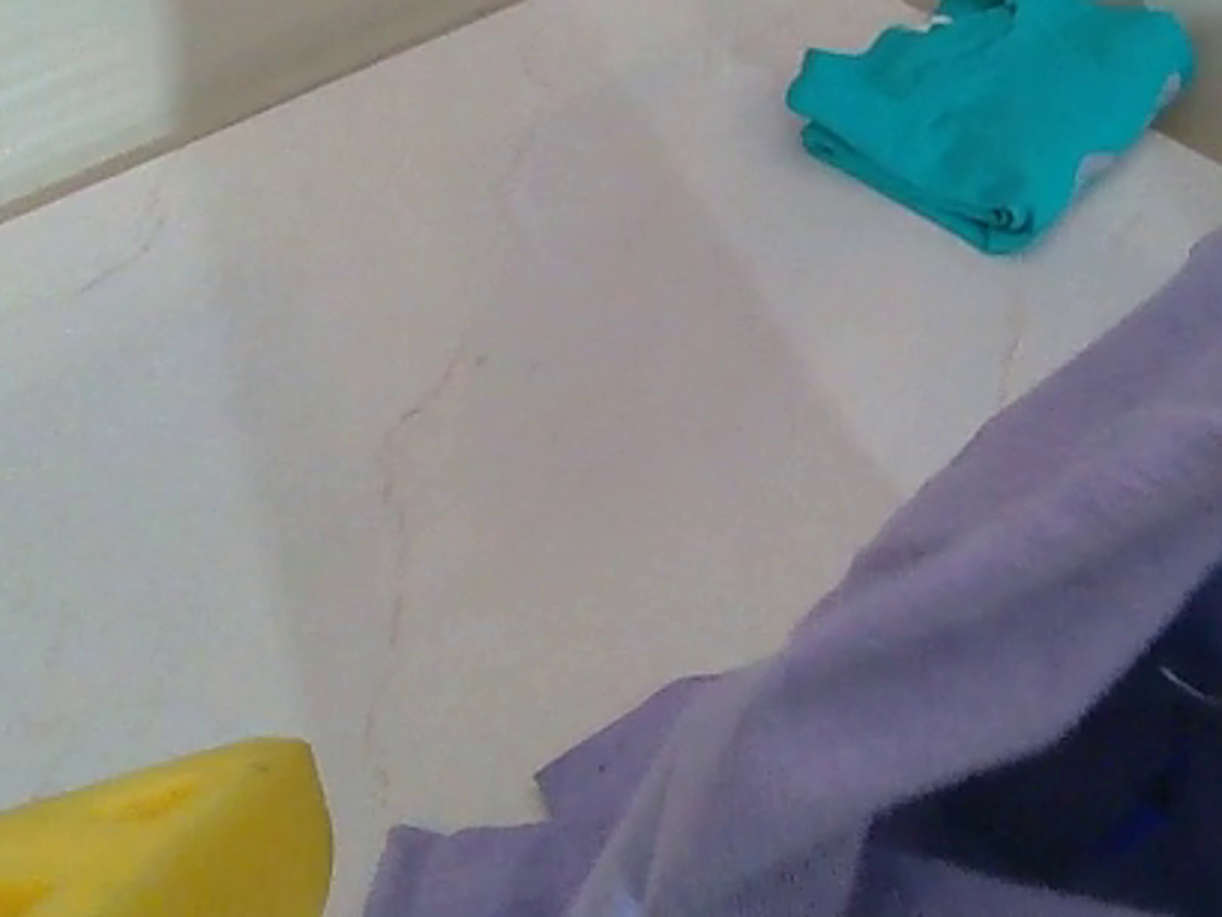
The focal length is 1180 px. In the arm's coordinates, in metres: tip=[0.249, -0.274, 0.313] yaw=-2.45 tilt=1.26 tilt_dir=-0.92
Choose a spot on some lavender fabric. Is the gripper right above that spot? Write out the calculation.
Lavender fabric: pixel (723, 846)
Spot straight below the gripper: (782, 796)
Offset right in the image ≈ -0.005 m
Offset up in the image ≈ -0.004 m
Image right, in the arm's axes = (cos(yaw), sin(yaw)) = (cos(-2.45), sin(-2.45)) = (-0.770, -0.638)
Image up, in the arm's axes = (-sin(yaw), cos(yaw)) = (0.638, -0.770)
Move = offset right · image right + offset up · image up = -0.005 · (-0.770, -0.638) + (-0.004) · (0.638, -0.770) = (0.001, 0.006) m
New position = tip + move = (0.249, -0.274) + (0.001, 0.006) = (0.250, -0.268) m
Distance to move = √(0.001² + 0.006²) = 0.006 m
Lined up (within 0.02 m)? 0.006 < 0.02, so yes
